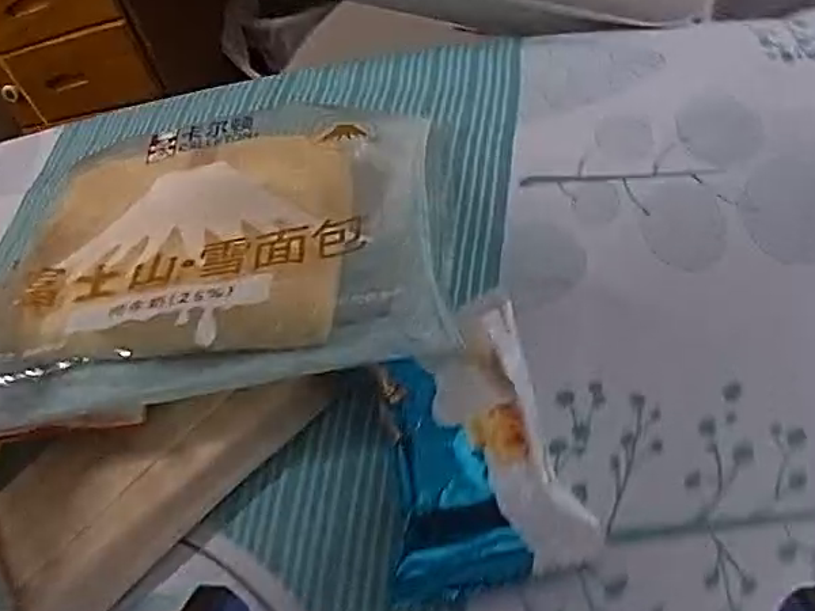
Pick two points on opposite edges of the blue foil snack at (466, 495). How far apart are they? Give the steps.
True size: about 6.0 cm
Endpoints: (409, 358), (503, 584)
Apparent size = sqrt((503 - 409)^2 + (584 - 358)^2) = 245 px
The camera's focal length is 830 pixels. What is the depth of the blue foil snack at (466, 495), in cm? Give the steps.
Depth = focal length * true size / apparent size = 830 * 6.0 / 245 = 20.3 cm
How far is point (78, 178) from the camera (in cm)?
25.8
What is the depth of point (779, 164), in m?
0.260
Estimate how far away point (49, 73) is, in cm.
109.0
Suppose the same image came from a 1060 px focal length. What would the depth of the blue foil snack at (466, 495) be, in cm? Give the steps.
Depth = focal length * true size / apparent size = 1060 * 6.0 / 245 = 26.0 cm
